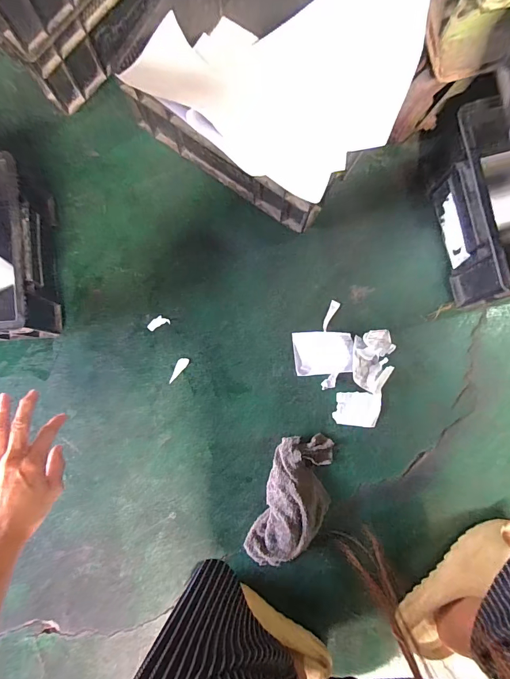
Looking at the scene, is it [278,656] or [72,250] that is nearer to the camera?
[278,656]

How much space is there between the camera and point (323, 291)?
60.6 centimetres

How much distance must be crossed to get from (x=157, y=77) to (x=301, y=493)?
617 millimetres

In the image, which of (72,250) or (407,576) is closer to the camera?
(407,576)

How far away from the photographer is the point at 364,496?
1.837 feet

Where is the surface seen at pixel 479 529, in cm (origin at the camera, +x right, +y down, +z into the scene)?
(34.5, 29.7, 54.4)

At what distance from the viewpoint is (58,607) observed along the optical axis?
53.0 cm

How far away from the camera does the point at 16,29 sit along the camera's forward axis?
51.1 centimetres

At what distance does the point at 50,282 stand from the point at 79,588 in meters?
0.516

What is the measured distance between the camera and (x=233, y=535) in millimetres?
550

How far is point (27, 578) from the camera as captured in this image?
0.526 metres

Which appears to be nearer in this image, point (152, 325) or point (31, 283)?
point (31, 283)

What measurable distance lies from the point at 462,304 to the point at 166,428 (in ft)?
1.645

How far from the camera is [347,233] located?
61.7 centimetres

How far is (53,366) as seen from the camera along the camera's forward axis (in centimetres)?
58.9

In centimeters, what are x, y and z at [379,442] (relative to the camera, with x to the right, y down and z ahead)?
(19.8, 17.1, 57.2)

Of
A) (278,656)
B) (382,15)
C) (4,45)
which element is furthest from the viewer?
(4,45)

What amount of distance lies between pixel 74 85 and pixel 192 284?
0.372 meters

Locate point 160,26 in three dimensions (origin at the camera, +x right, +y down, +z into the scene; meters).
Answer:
(-0.135, -0.431, 0.554)

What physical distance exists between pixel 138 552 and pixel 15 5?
78.6 cm

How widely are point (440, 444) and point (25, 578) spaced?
71.4cm

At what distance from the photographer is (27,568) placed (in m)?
0.529

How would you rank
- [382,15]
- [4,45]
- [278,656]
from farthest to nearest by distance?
[4,45]
[382,15]
[278,656]
